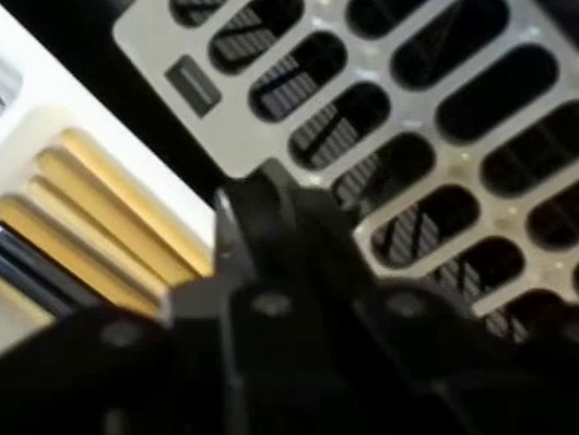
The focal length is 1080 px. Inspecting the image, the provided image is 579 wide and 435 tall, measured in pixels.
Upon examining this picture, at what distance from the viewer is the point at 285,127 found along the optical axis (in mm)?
213

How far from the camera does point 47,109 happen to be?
0.326 m

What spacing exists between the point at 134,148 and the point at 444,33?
13.8 cm

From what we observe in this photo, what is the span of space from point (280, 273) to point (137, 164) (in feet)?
0.653

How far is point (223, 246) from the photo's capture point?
15.6 cm

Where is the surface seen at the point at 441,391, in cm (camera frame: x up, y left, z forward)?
(-1.7, -1.4, 11.2)

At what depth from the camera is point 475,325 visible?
13.2 centimetres

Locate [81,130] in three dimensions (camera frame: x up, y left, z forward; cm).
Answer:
(2.9, 6.9, 35.2)

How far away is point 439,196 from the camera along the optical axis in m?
0.209

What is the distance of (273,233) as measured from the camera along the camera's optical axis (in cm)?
15.4

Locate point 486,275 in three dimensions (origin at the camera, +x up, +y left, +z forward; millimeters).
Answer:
(-10, -36, 212)

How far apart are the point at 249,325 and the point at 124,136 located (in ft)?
0.653

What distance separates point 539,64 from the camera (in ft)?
0.634

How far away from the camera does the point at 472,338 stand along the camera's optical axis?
0.128m

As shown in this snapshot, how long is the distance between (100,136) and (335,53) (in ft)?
0.508

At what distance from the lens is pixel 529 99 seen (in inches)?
7.73

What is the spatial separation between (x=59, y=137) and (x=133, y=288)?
0.183ft
